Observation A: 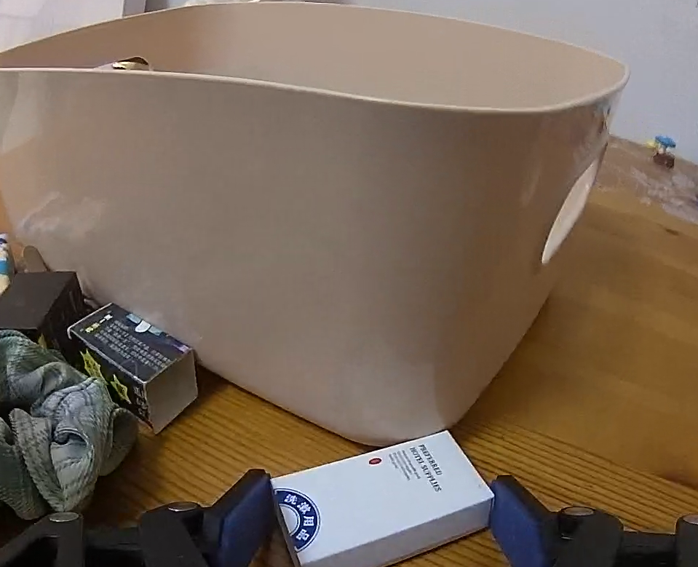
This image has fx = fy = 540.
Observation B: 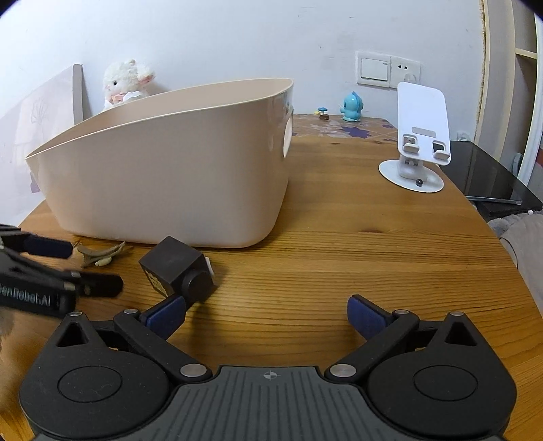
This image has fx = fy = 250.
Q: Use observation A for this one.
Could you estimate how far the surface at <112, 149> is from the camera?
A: approximately 151 mm
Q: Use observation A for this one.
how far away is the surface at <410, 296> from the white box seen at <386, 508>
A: approximately 52 mm
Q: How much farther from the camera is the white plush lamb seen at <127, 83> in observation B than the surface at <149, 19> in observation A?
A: 126 mm
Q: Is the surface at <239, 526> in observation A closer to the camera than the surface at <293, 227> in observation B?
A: yep
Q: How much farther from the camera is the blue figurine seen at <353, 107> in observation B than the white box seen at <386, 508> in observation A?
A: 356 mm
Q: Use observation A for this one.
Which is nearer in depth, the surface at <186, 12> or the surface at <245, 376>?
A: the surface at <245, 376>
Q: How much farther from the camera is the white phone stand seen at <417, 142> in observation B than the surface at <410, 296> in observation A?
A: 103 mm
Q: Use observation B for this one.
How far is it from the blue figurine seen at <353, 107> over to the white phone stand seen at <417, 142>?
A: approximately 312 mm
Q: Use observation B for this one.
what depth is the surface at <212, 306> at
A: approximately 165 mm
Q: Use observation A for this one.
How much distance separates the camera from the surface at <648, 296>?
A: approximately 265 mm
